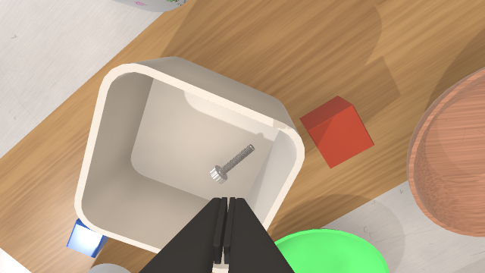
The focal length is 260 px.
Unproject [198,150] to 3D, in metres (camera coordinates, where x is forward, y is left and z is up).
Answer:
(0.209, 0.035, -0.011)

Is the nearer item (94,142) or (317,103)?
(94,142)

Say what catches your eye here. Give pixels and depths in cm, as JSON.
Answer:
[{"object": "bin", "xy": [178, 149], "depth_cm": 20.9}, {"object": "bolt", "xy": [221, 171], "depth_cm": 20.4}, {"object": "block", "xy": [337, 130], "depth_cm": 17.0}]

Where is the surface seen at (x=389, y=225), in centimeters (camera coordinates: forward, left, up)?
(23.2, -12.9, -7.8)

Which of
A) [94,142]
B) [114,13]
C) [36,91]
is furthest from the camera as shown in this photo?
[36,91]

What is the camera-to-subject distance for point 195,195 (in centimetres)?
22.3

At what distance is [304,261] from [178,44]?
0.701ft

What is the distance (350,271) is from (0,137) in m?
0.323

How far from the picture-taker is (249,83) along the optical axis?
193 mm

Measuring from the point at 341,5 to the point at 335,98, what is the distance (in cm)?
6.2

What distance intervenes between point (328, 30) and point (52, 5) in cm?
19.0

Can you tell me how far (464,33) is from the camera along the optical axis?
0.178m

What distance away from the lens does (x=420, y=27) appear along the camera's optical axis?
17.7 centimetres

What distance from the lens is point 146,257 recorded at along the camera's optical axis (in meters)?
0.251

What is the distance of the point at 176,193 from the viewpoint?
0.706 ft

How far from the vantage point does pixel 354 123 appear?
16.8cm

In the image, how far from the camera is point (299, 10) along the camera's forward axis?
176mm

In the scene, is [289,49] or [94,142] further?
[289,49]
